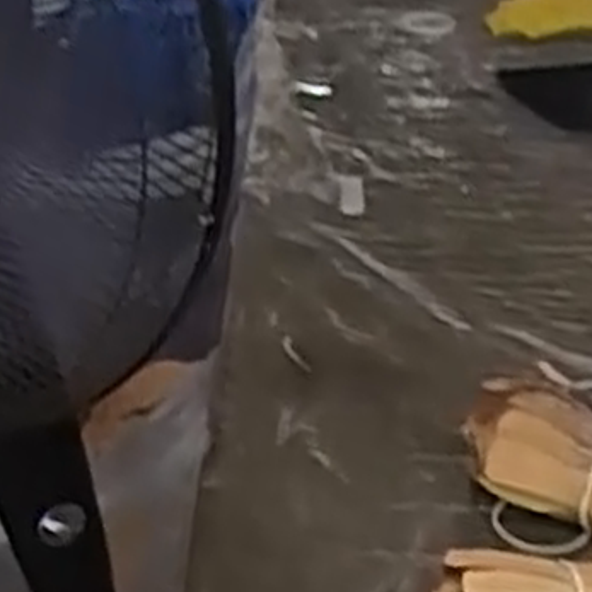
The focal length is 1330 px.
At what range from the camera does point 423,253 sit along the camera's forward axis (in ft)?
2.72

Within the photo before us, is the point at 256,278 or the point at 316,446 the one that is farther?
the point at 256,278

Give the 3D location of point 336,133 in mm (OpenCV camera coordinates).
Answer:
(30, -119, 987)

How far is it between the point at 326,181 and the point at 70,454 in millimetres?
249

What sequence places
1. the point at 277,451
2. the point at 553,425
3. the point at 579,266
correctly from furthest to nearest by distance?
the point at 579,266
the point at 277,451
the point at 553,425

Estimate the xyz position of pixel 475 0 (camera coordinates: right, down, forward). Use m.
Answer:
(0.161, -0.265, 1.209)

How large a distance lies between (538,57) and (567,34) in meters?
0.05

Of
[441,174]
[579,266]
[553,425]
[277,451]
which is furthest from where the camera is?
[441,174]

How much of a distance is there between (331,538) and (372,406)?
0.11m

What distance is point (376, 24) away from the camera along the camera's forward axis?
47.13 inches

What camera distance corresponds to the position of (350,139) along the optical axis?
3.211ft

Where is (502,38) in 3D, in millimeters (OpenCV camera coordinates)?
(175, -218, 1139)

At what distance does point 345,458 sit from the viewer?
64.0cm

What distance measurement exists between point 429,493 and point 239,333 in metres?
0.18

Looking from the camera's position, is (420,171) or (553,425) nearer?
(553,425)

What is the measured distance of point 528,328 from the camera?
0.74 metres

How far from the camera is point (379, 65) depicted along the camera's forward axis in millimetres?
1129

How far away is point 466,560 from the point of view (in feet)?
1.74

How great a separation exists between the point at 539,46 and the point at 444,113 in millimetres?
146

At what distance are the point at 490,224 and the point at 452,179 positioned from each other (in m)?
0.07

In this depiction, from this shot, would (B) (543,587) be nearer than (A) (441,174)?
Yes

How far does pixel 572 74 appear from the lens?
1058 millimetres

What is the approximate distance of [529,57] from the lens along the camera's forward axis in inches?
43.48
